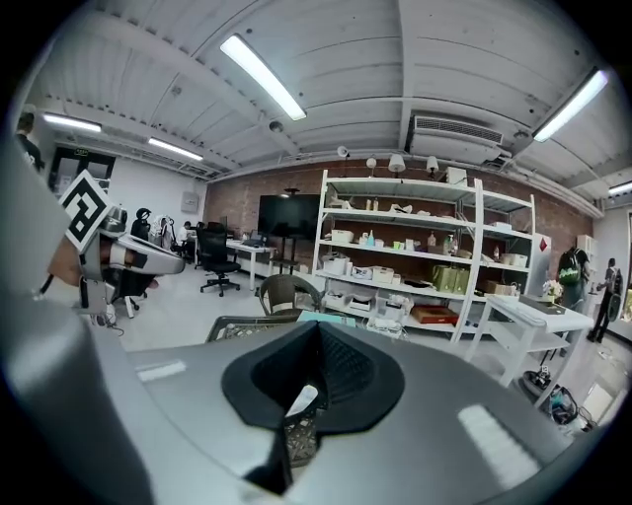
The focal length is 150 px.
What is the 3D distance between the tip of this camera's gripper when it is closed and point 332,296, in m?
1.891

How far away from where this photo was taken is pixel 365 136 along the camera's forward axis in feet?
6.950

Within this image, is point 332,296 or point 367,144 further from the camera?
point 367,144

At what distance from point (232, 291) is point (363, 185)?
2.618 metres

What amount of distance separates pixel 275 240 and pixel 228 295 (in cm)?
137.7

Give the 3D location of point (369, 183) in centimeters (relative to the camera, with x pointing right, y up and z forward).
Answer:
(65.8, 82.9, 177.4)

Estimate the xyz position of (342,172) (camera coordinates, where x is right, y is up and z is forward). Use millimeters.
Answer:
(419, 1354, 2459)

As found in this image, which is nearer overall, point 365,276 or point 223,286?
point 365,276

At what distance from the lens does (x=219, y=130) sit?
2.040 m

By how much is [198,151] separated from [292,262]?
3.372 m

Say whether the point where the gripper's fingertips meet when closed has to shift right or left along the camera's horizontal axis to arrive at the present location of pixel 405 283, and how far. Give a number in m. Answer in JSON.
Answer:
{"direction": "right", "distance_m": 1.100}

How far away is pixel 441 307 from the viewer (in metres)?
1.694

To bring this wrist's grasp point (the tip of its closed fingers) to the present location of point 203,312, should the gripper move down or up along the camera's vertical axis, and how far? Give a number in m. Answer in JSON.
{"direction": "down", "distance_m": 0.741}

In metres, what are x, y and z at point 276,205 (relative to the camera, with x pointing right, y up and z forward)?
(-0.699, 0.705, 2.354)

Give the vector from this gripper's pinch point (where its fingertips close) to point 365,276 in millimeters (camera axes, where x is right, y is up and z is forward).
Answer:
(577, -289, 1625)

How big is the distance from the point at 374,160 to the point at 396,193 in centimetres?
60.3

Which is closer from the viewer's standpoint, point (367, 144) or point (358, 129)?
point (358, 129)

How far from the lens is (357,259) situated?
2.328 meters

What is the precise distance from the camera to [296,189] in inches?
90.94

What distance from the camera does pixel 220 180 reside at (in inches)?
146.90

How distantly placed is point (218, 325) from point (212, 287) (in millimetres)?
2283

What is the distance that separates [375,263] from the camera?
2.225m

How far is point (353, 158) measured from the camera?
92.36 inches

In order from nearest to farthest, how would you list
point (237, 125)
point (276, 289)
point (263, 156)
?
point (276, 289)
point (237, 125)
point (263, 156)

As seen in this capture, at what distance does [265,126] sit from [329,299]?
2.753 metres

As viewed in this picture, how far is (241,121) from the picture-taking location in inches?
73.82

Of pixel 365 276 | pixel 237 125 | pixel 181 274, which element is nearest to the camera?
pixel 365 276
